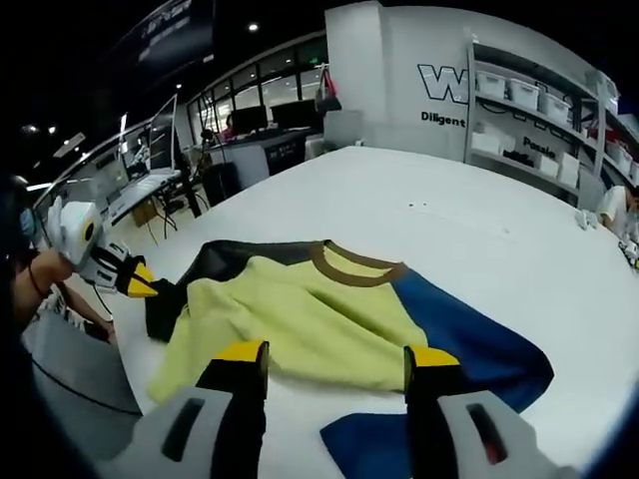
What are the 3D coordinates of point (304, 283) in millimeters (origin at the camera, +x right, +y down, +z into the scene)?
(-34, 41, 250)

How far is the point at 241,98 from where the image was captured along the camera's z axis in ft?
11.348

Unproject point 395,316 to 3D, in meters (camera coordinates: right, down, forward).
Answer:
(0.072, 0.076, 0.223)

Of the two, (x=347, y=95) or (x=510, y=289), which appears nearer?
(x=510, y=289)

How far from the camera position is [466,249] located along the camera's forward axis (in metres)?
0.306

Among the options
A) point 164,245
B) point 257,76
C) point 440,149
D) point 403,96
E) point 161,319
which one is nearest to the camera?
point 161,319

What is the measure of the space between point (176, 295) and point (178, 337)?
68 millimetres

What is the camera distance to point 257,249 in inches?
13.25

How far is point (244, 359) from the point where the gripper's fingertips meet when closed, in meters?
0.070

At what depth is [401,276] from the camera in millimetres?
266

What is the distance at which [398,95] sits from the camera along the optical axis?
75.85 inches

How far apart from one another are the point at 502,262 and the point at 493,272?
4.1 centimetres

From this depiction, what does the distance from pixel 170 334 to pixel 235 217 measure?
319 millimetres

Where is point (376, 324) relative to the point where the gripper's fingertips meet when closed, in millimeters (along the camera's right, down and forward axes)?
(35, 22, 78)

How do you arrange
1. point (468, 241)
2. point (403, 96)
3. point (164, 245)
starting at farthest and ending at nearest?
1. point (403, 96)
2. point (164, 245)
3. point (468, 241)

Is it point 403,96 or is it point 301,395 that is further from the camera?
point 403,96

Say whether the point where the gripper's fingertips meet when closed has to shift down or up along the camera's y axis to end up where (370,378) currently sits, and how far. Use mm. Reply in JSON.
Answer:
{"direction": "down", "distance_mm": 59}

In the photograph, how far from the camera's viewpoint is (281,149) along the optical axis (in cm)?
201.3

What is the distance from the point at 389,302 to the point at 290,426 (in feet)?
0.575

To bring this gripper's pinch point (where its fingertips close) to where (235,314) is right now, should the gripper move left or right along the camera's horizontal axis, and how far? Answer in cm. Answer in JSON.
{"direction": "left", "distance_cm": 10.7}

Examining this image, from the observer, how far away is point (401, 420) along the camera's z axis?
4.99 inches

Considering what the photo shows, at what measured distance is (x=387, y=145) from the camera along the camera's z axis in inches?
40.19

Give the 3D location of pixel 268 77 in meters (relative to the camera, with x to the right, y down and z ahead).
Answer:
(-1.240, -3.357, 2.925)

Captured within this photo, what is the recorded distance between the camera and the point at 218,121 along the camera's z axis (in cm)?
404.2

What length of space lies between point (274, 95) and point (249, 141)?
2177 millimetres

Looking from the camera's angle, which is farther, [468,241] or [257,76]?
[257,76]

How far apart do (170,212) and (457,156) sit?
4.201 meters
